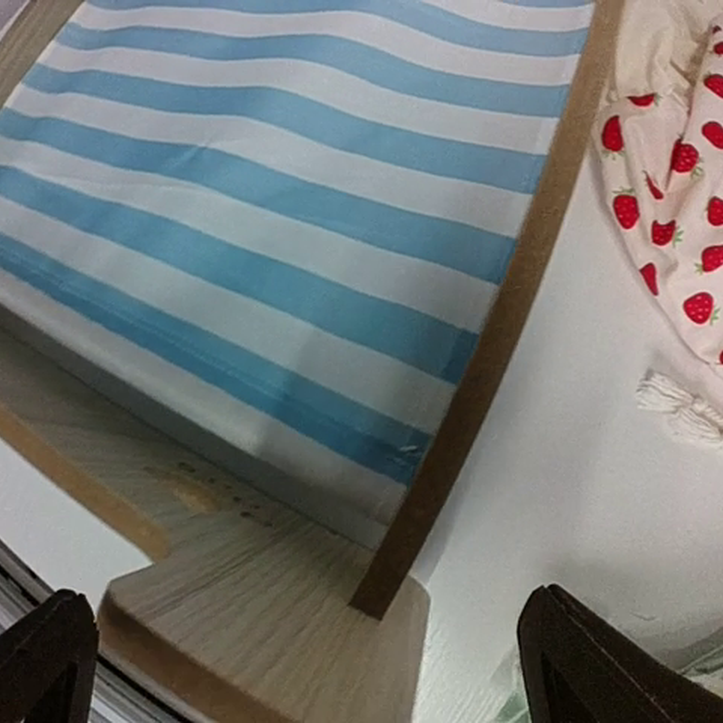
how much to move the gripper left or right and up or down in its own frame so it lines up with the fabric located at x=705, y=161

Go 194 mm to the right and 92 mm up.

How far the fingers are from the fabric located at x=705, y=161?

I estimate 261 mm.

